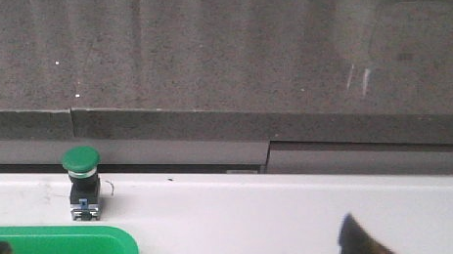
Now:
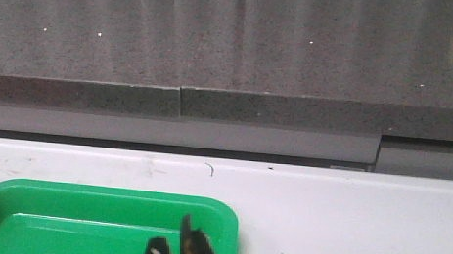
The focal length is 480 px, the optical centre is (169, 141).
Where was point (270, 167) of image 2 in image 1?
[169, 178]
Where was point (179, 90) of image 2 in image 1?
[69, 112]
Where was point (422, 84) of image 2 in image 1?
[302, 88]
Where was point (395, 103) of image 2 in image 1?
[279, 111]
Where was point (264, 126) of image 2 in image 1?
[160, 140]
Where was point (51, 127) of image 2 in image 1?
out of view
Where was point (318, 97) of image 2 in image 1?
[208, 110]
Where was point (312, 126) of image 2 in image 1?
[205, 138]
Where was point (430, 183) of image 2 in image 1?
[316, 179]
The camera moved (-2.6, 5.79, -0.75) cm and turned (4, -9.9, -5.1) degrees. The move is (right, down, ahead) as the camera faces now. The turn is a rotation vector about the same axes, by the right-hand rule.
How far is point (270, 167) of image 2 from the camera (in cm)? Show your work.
Same point in image 1: (169, 178)
Lens distortion: small
Without the rotation = (169, 178) rotated by (-4, 9.9, 5.1) degrees = (248, 216)
Shift in y = 216 − 167 = 49 px
Pixels from centre = 216 − 141 = 75 px
Depth = (focal length × move down − pixels from centre × move ahead) / shift = (480 × 5.79 − 75 × (-0.75)) / 49 = (2779.2 − (-56.25)) / 49 = 2835.45 / 49 = 57.9 cm
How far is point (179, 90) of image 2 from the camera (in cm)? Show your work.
Same point in image 1: (69, 112)
Lens distortion: small
Without the rotation = (69, 112) rotated by (-4, 9.9, 5.1) degrees = (155, 141)
Shift in y = 141 − 90 = 51 px
Pixels from centre = 141 − 141 = 0 px
Depth = (focal length × move down − pixels from centre × move ahead) / shift = (480 × 5.79 − 0 × (-0.75)) / 51 = (2779.2 − 0) / 51 = 2779.2 / 51 = 54.5 cm
